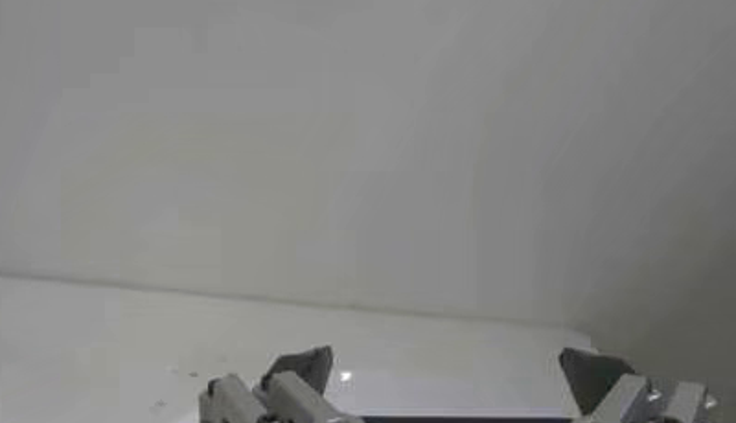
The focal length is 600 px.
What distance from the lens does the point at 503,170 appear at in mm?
594

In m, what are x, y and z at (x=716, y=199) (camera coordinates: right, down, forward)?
(0.358, -0.012, 0.586)

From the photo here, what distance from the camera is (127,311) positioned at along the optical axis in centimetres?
60.0

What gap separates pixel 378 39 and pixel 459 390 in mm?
329

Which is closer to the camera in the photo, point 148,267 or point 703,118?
point 703,118

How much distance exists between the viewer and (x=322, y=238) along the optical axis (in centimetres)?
62.6

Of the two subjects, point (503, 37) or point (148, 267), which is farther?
point (148, 267)

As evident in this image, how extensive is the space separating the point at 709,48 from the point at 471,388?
390 millimetres

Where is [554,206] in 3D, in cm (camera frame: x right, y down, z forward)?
(19.1, -0.5, 59.9)

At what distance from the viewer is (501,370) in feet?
1.79

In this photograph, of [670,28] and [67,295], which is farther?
[67,295]

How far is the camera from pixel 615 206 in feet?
1.95

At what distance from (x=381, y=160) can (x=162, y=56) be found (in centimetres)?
23.2

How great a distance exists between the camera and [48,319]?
578mm

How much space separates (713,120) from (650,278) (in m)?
0.17

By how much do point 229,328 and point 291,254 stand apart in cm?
9.8

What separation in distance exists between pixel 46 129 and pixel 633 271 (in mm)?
613

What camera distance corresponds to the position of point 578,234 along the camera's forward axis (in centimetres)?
60.5

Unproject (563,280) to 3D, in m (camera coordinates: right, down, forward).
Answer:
(0.208, 0.073, 0.620)

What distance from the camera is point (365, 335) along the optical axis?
588 mm

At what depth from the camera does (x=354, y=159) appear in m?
0.60
